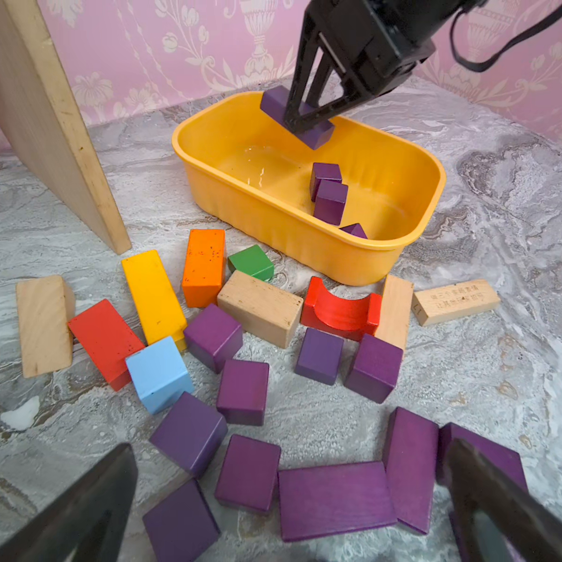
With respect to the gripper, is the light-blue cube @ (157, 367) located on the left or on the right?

Hmm, left.

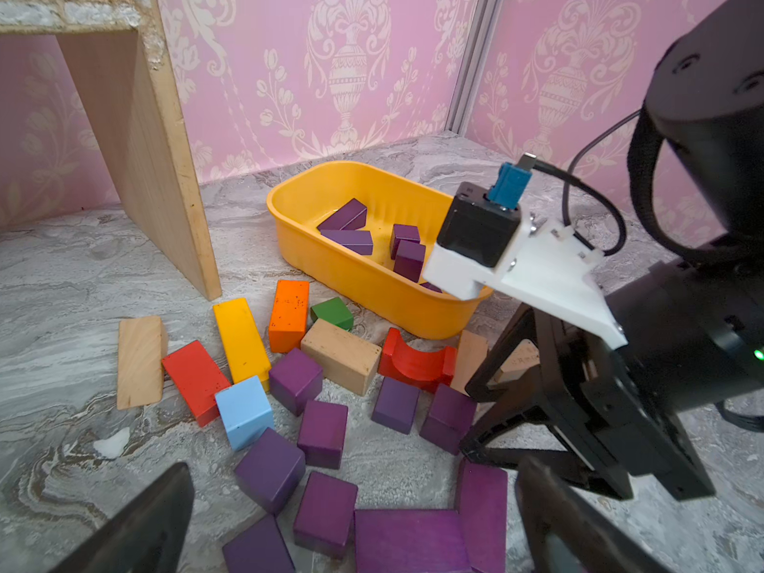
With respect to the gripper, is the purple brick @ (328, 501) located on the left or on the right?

Hmm, left.

